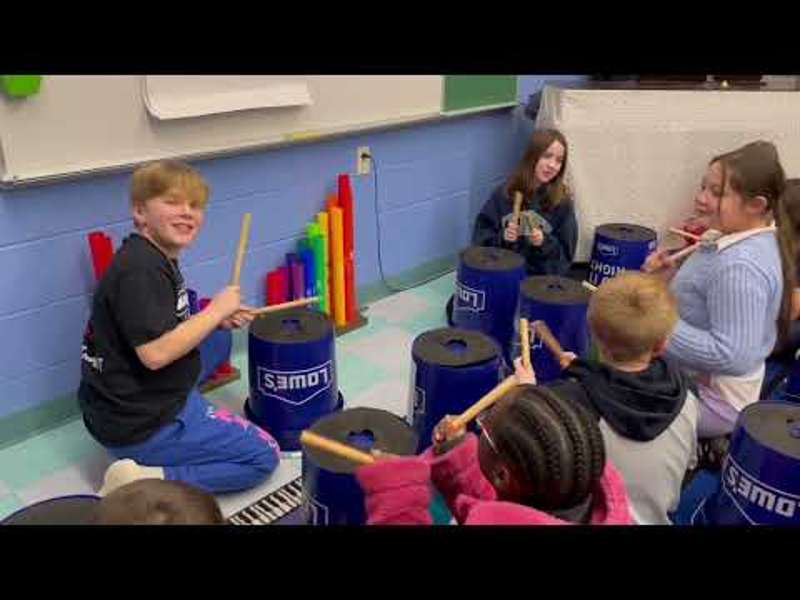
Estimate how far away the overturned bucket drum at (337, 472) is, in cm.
133.8
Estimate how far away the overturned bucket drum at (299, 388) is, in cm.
181.7
